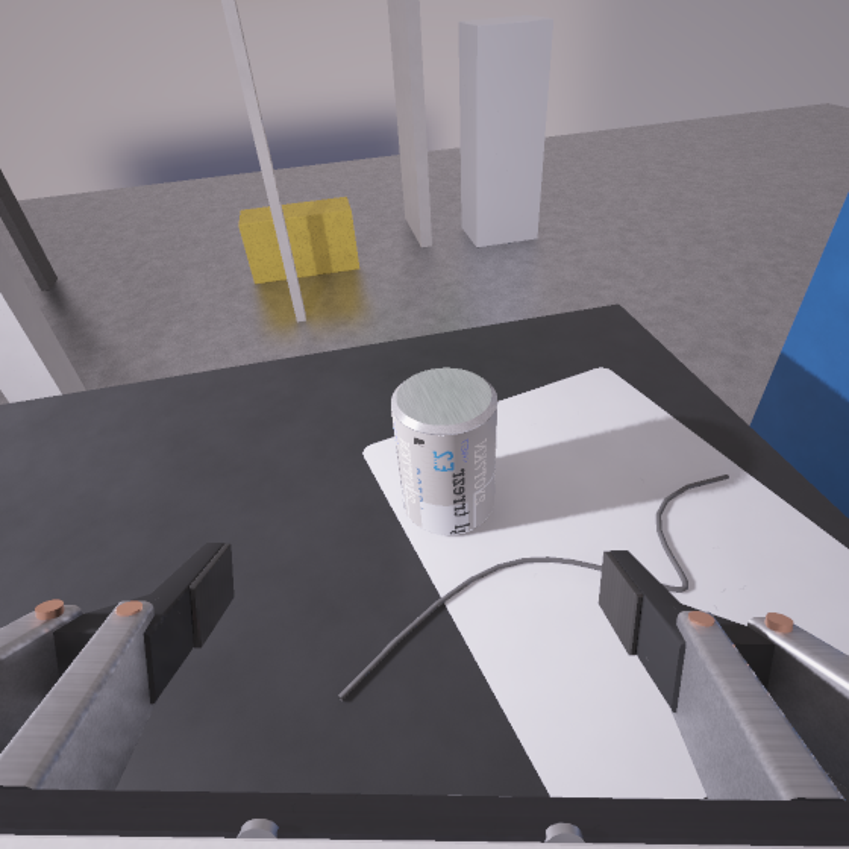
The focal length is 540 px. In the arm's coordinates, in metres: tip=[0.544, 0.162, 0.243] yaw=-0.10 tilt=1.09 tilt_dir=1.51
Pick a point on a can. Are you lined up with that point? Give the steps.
Can: at (446, 449)
Where the gripper would land if lowered vertically: (445, 822)
Offset right in the picture ~ 0.008 m
Offset up in the picture ~ 0.182 m
Picture right, in the arm's axes = (cos(yaw), sin(yaw)) = (cos(-0.10), sin(-0.10)) = (0.995, -0.100)
Picture up, in the arm's axes = (-sin(yaw), cos(yaw)) = (0.100, 0.995)
Move = offset right * picture right + offset up * picture up = 0.008 * (0.995, -0.100) + 0.182 * (0.100, 0.995) = (0.026, 0.180) m
Goal = tip + move = (0.544, 0.162) + (0.026, 0.180) = (0.570, 0.342) m
Length of the move = sqrt(0.026**2 + 0.180**2) = 0.182 m
Lined up (within 0.02 m)? 0.182 >= 0.02, so no
